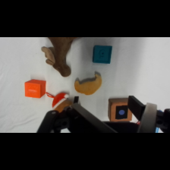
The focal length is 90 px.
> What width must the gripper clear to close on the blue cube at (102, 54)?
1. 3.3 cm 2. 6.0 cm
2.
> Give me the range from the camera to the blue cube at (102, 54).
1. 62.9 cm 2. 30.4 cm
2.
